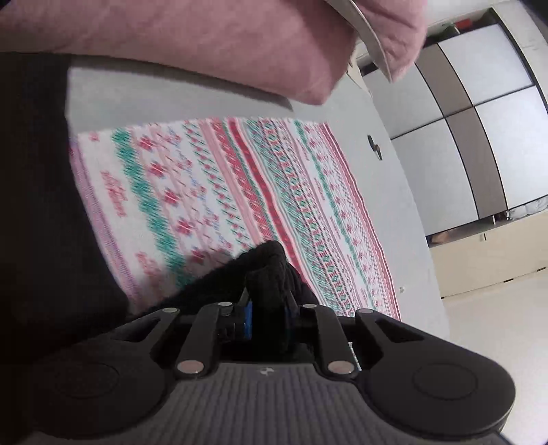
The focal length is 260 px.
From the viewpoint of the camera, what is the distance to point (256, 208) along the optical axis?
28.3 cm

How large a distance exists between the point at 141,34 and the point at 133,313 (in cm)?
22.5

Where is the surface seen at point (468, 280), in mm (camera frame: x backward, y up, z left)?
(-2050, -524, -2185)

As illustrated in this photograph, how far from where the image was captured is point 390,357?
2.35 inches

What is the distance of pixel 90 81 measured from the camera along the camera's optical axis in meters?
0.16

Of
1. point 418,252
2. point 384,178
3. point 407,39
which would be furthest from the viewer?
point 418,252

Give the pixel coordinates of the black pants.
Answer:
[264, 274]

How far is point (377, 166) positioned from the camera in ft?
2.47

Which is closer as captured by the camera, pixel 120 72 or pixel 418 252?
pixel 120 72

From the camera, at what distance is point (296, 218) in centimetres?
33.5

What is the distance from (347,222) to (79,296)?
427 millimetres

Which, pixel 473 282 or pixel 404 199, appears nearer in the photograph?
pixel 404 199

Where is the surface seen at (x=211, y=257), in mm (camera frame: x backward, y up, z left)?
(-224, -23, 50)

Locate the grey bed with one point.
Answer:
(404, 219)

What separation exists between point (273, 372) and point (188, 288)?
0.507ft

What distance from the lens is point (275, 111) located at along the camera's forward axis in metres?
0.36

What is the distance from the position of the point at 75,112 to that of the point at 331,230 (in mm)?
377

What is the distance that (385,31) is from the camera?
204 mm

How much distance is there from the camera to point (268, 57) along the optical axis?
0.773 ft

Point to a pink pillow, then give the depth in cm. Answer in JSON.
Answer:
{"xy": [192, 38], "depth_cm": 17.3}
